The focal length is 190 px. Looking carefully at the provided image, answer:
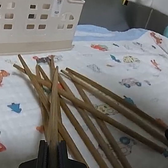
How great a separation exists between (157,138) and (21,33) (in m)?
0.273

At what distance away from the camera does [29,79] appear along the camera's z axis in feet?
0.890

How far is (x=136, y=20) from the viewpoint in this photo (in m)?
0.678

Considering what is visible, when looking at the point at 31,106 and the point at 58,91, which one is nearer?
the point at 31,106

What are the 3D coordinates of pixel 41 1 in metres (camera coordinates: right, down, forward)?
(-0.066, -0.138, 0.286)

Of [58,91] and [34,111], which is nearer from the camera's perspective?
[34,111]

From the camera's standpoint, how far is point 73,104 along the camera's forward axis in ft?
0.834

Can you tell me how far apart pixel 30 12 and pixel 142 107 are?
0.240m

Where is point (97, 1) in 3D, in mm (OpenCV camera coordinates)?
(46, -240, 515)

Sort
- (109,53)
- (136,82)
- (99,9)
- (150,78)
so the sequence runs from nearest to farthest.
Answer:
1. (136,82)
2. (150,78)
3. (109,53)
4. (99,9)

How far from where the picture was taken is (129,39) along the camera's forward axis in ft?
1.906

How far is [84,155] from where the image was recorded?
19.3 centimetres

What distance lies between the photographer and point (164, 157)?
8.78 inches

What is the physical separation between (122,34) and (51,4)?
34.4cm

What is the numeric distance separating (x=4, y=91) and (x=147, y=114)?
211 millimetres

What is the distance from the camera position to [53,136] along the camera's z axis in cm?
13.6

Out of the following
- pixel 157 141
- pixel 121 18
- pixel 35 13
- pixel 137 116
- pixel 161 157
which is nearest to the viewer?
pixel 161 157

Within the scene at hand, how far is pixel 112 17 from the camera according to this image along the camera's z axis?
591mm

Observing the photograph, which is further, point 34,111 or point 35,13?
point 35,13

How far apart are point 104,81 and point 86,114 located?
0.331ft

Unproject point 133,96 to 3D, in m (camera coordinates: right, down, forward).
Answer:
(0.086, 0.020, 0.317)

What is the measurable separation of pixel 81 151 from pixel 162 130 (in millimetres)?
143

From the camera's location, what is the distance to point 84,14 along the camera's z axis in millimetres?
517
